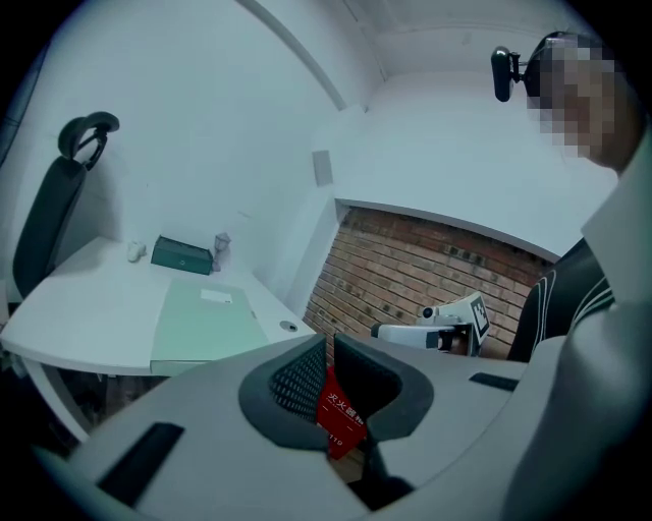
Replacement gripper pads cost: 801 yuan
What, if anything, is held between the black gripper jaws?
Nothing, as far as can be seen
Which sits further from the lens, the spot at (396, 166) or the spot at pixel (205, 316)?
spot at (396, 166)
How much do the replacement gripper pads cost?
801 yuan
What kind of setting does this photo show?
It shows an indoor room with white walls and a white desk.
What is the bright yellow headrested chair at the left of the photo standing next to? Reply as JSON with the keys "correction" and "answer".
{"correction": "The chair is dark, not bright yellow", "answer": "a desk"}
